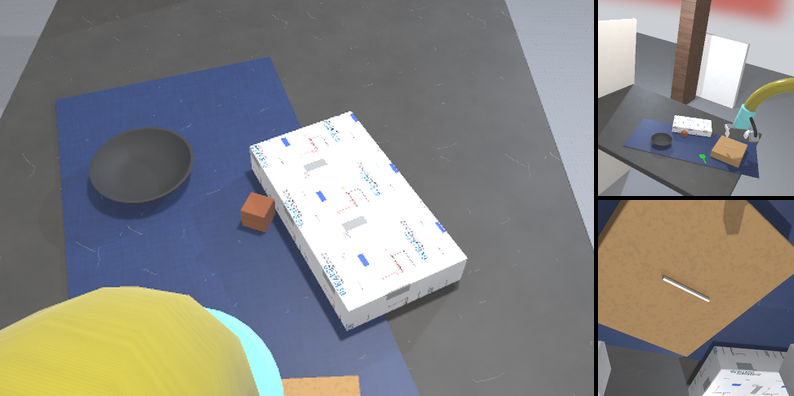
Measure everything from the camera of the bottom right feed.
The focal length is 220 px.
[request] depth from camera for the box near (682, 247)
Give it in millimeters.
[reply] roughly 153 mm
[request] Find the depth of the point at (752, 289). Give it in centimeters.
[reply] roughly 19.3 cm
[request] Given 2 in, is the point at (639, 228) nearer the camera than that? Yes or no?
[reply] no
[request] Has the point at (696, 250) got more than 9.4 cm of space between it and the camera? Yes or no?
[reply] yes
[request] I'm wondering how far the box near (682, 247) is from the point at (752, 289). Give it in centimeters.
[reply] roughly 7.4 cm
